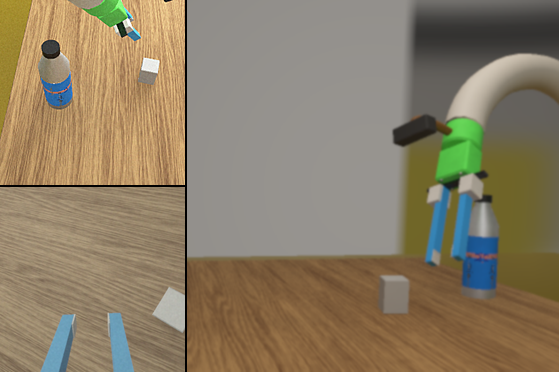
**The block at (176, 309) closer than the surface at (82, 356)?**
Yes.

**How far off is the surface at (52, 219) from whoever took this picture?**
About 315mm.

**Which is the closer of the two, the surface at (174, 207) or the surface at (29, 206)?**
The surface at (174, 207).

